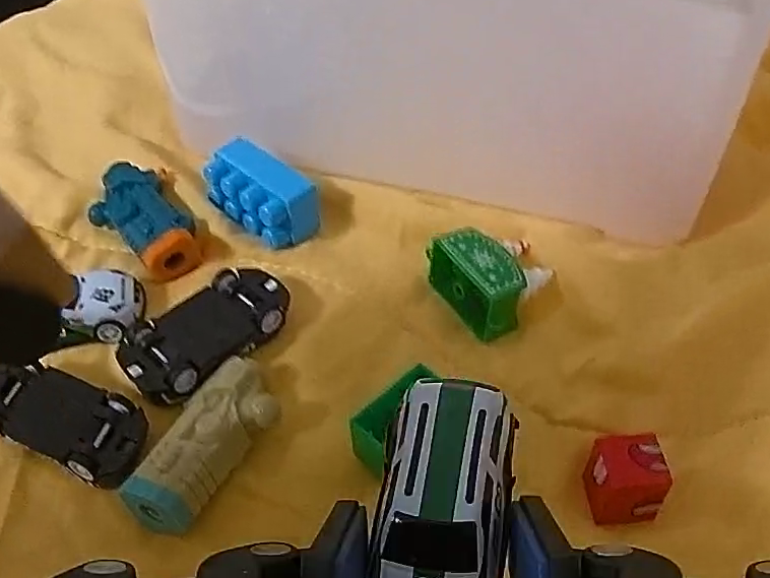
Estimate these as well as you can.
Starting at the small white car in the picture, would you move down or up to reach the yellow cloth at (752, 390)? Format: JSON
=> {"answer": "down"}
With respect to the red cube at (628, 478), is the blue brick at (257, 192) on the right or the left as seen in the photo? Format: JSON
=> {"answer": "left"}
With respect to the yellow cloth at (752, 390), is the red cube at (628, 478) on the right or the left as seen in the photo? Format: JSON
=> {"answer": "left"}
Imagine someone sliding the small white car over to the red cube at (628, 478). Right or left, in the image? Format: JSON
=> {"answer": "right"}
Does the blue brick at (257, 192) measure less than 70 millimeters in width? Format: JSON
=> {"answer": true}
Does the red cube at (628, 478) need to move down or up in the image so that it reaches the blue brick at (257, 192)? Format: JSON
=> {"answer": "up"}
